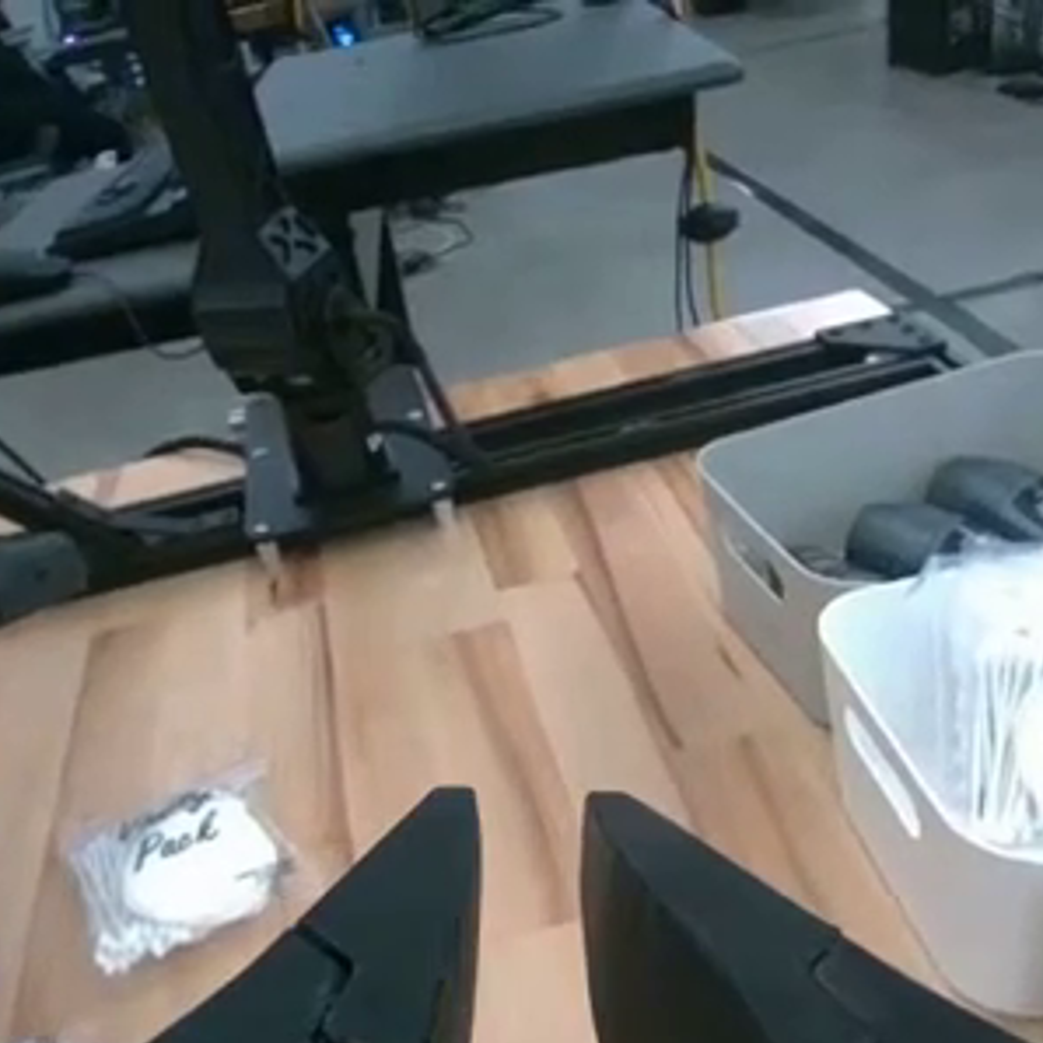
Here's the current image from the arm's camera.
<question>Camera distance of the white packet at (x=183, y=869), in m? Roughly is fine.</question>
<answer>0.45 m</answer>
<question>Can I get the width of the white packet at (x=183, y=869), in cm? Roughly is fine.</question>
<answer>8 cm</answer>
